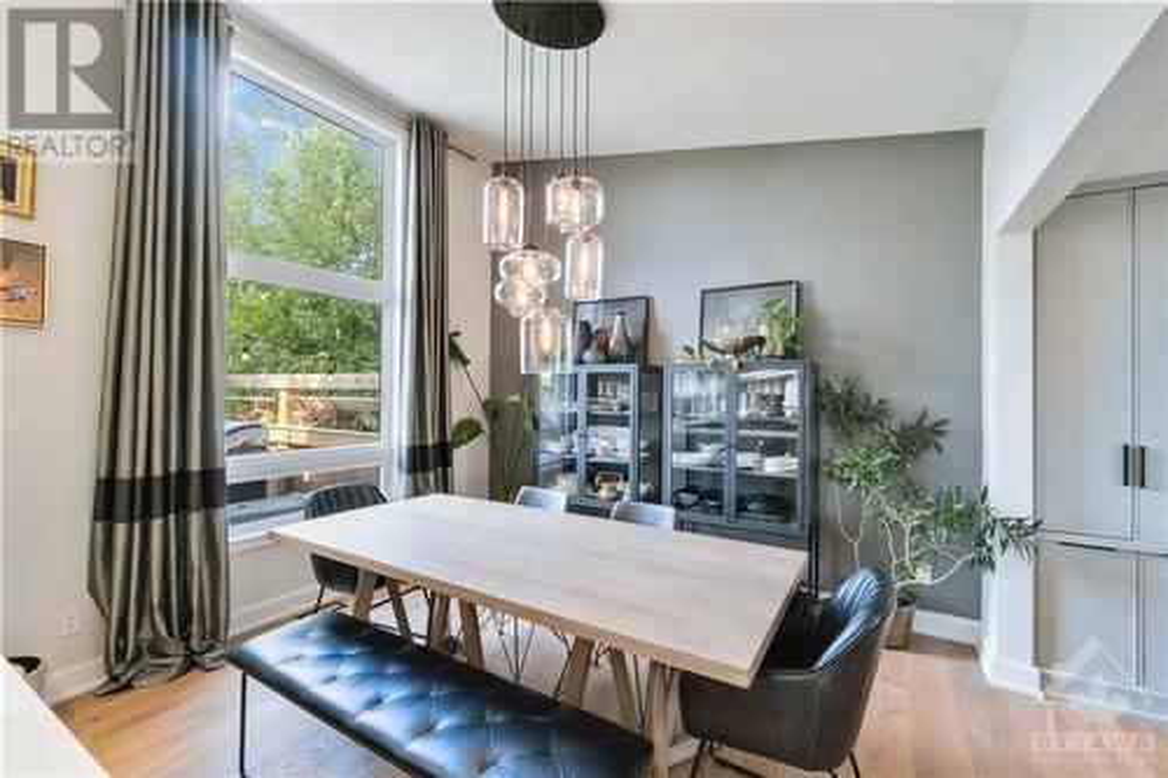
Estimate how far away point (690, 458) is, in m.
3.50
